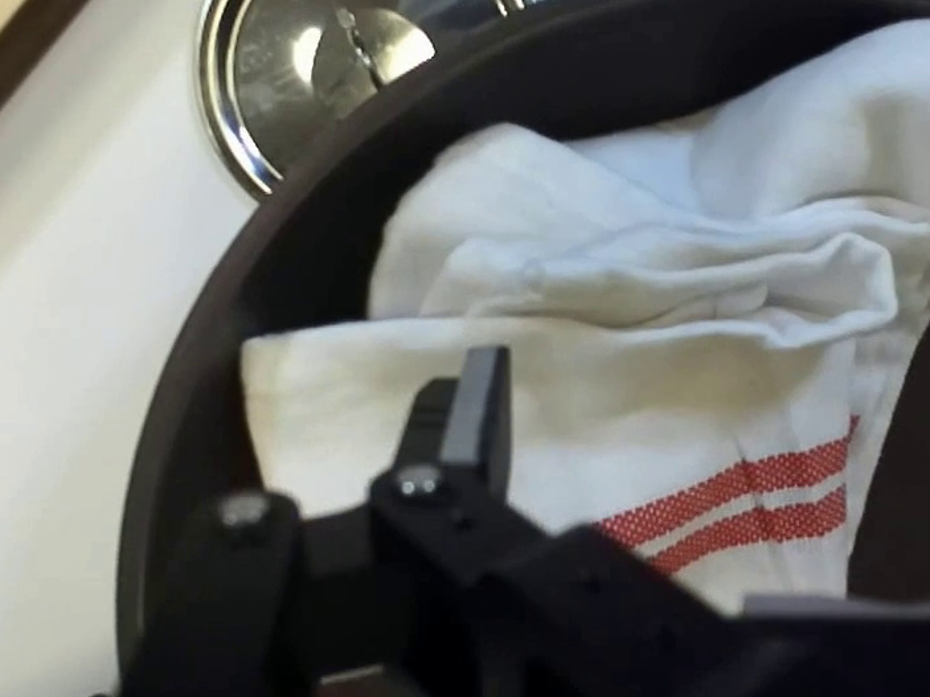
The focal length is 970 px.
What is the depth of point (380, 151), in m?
0.239
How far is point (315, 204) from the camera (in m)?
0.236
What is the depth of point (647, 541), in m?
0.242
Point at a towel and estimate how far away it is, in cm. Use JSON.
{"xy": [703, 263], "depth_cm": 22.5}
